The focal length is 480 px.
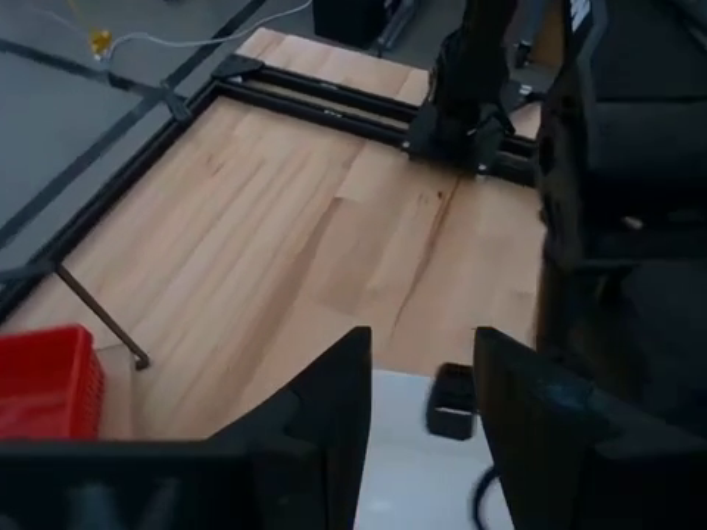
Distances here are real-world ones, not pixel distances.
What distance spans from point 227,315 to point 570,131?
0.41 meters

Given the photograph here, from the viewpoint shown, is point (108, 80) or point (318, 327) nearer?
point (318, 327)

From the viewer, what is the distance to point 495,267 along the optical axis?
0.56 m

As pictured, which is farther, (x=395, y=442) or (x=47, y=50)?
(x=47, y=50)

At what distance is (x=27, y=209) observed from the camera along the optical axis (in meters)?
1.72

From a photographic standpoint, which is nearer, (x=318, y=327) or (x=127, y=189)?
(x=318, y=327)

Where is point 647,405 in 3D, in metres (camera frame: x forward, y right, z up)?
(0.165, 0.107, -0.051)

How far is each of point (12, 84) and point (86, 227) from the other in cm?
201.1

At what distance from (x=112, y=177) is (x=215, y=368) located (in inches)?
12.06

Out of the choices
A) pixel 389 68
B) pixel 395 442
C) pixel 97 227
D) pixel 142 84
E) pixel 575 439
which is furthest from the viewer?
pixel 142 84

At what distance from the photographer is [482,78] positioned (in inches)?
20.94

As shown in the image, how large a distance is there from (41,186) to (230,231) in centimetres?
155.2

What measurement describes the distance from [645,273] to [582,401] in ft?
0.52

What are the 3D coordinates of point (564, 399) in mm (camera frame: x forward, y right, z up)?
(68, 31, -20)

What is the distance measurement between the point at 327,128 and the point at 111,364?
1.380 feet

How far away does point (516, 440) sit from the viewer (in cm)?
8.0

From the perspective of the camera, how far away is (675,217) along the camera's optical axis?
0.676ft

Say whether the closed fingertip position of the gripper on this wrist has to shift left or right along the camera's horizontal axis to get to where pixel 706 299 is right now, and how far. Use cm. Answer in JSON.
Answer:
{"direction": "right", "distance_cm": 11.9}

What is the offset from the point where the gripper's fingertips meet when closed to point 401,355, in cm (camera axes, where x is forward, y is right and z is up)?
(39.1, 3.3, -7.5)

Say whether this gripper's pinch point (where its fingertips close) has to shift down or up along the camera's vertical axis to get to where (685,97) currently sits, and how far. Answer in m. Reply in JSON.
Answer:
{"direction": "up", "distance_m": 0.094}

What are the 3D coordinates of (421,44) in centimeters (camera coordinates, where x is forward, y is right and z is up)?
(223.7, 32.7, 103.9)

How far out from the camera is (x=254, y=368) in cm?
49.5

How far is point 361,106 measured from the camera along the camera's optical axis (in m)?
0.71

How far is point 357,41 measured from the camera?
224.7 cm

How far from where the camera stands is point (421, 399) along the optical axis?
1.554ft

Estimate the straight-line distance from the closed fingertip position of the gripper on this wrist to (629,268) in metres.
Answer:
0.14

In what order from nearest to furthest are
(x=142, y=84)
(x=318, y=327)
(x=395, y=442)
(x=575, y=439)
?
(x=575, y=439) → (x=395, y=442) → (x=318, y=327) → (x=142, y=84)
